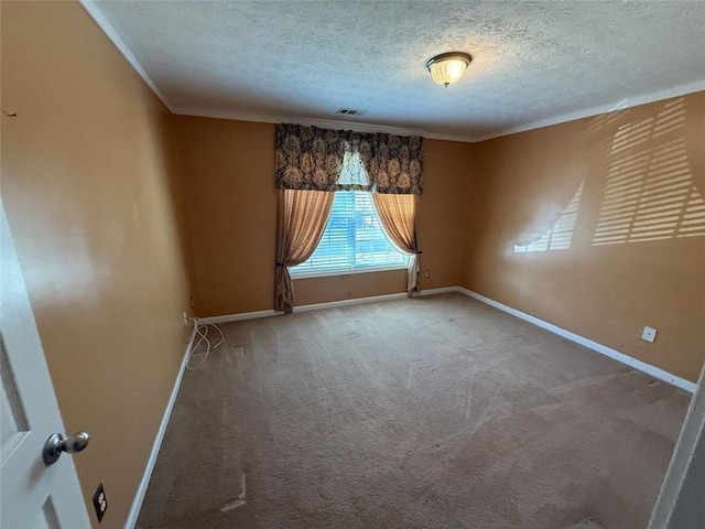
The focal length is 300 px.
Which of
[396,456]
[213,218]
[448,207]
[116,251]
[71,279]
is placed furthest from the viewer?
[448,207]

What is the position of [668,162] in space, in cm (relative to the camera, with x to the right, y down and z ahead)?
(250, -81, 236)

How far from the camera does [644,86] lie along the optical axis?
2.26 m

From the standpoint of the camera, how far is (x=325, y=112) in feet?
10.2

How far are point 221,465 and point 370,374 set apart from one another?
4.15 feet

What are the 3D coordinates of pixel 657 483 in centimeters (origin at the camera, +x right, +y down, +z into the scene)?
(161, 115, 157)

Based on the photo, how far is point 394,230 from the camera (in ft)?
13.3

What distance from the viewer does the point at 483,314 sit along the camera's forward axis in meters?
3.85

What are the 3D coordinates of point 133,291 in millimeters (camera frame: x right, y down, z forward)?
(-1206, 149, 1646)

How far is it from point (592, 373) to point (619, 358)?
45 centimetres

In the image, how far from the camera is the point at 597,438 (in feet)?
6.19

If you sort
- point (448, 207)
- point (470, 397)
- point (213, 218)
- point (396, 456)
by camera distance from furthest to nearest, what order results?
point (448, 207) > point (213, 218) > point (470, 397) > point (396, 456)

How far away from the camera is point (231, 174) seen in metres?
3.22

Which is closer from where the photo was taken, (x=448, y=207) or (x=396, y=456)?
(x=396, y=456)

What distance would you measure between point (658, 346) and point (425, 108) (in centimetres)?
292

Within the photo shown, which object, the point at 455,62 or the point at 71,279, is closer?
the point at 71,279

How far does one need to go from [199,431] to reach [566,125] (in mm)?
4206

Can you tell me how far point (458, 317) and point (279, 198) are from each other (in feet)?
8.57

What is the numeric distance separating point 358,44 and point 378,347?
247cm

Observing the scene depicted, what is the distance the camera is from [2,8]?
0.81m

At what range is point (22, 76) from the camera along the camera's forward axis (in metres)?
0.88

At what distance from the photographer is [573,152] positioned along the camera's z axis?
301 cm

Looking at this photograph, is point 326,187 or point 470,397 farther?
point 326,187
